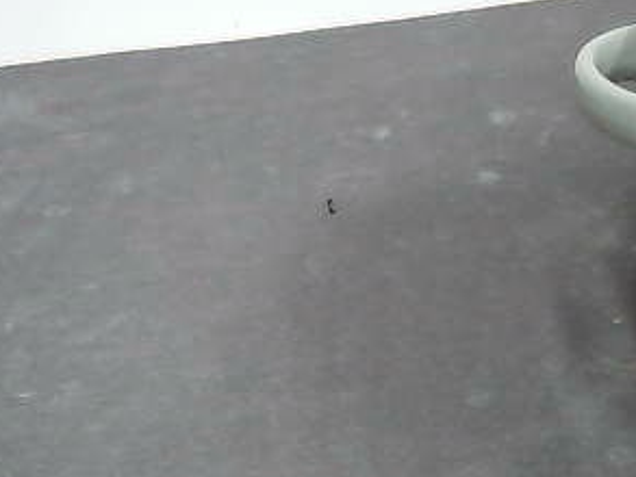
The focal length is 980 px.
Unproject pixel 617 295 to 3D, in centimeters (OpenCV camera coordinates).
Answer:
(11.5, 2.2, 37.5)

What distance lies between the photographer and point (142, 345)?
0.392 metres

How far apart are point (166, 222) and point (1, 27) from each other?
0.320 metres

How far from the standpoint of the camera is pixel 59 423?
0.354 meters

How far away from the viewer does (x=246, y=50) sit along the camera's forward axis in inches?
28.50

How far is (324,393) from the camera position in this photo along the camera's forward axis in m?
0.347

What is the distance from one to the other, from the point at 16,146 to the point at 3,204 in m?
0.091

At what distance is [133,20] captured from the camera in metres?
0.730

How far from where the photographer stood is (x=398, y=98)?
59.7 centimetres

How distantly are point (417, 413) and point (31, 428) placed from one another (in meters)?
0.138

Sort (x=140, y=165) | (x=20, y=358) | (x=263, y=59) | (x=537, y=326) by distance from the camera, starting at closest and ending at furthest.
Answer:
(x=537, y=326) < (x=20, y=358) < (x=140, y=165) < (x=263, y=59)

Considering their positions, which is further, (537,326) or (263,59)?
(263,59)

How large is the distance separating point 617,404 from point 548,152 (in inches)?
8.06

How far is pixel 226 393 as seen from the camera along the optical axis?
1.166 ft

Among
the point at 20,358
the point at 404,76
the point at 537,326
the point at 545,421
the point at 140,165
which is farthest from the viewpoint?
the point at 404,76

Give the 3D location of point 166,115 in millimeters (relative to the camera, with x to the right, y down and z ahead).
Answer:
(-94, -76, 628)

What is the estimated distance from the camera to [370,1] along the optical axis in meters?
0.724

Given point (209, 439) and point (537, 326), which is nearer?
point (209, 439)

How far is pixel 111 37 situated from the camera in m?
0.735

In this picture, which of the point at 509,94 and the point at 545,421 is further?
the point at 509,94

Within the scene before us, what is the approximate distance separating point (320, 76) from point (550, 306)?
1.052ft

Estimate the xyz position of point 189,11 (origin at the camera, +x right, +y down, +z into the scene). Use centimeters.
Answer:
(-9.1, -16.1, 72.7)

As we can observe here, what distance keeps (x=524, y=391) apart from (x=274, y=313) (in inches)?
4.48
